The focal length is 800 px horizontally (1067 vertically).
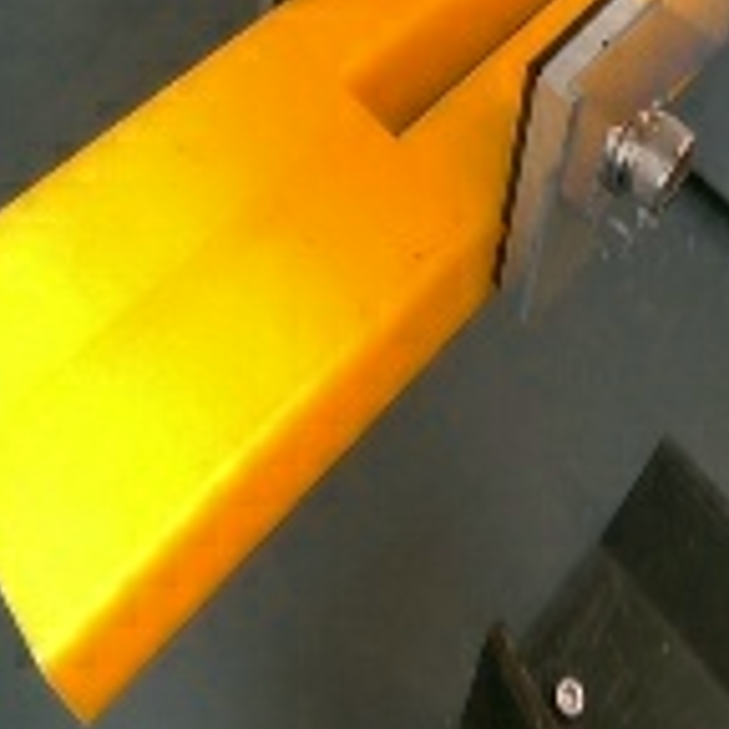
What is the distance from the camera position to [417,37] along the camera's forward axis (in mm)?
147

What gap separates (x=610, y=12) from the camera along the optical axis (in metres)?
0.106

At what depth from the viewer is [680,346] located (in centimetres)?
35.8

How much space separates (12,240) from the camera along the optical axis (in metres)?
0.118

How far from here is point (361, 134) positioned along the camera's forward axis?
13.1 centimetres

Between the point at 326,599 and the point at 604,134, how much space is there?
0.229 metres

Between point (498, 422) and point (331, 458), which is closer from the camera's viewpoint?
point (331, 458)

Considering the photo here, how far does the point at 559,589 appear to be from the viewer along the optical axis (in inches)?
12.29

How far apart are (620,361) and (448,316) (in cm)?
24.7

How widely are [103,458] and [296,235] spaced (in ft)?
0.125

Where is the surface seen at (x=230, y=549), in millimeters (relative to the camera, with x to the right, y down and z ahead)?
(-18, 19, 110)

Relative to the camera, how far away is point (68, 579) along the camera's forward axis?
0.097 m

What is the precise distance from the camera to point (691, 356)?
356 mm

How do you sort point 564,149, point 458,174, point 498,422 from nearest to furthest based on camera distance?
point 564,149 → point 458,174 → point 498,422

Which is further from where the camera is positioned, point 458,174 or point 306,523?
point 306,523

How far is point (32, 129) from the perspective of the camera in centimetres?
33.9

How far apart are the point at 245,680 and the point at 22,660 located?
85 millimetres

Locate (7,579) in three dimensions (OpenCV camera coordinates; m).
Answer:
(-0.043, 0.020, 0.097)

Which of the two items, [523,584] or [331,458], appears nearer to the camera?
[331,458]

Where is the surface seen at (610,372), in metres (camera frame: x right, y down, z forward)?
(0.109, 0.002, 0.353)

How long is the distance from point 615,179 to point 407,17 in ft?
0.177

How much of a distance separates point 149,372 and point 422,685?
21.4 cm

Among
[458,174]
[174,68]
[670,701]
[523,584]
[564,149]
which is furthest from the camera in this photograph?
[174,68]
